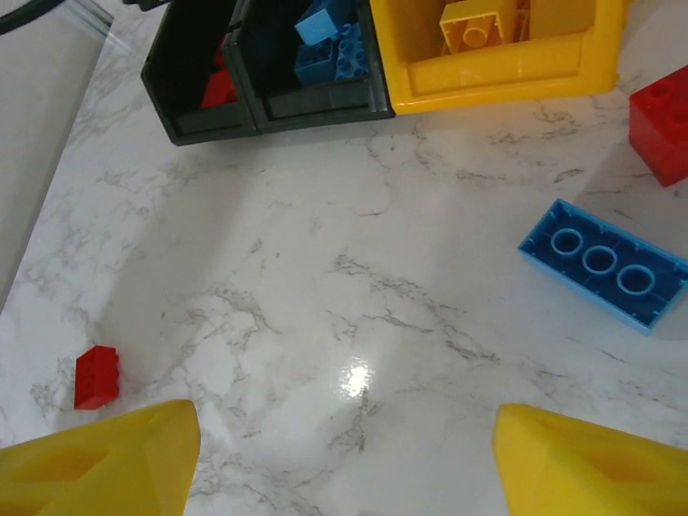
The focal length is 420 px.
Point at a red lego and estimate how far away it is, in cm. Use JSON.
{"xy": [661, 118], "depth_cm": 17.5}
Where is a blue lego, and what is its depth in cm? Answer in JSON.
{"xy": [602, 263], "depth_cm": 18.9}
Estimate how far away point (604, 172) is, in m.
0.217
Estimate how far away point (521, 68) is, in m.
0.217
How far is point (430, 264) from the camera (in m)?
0.254
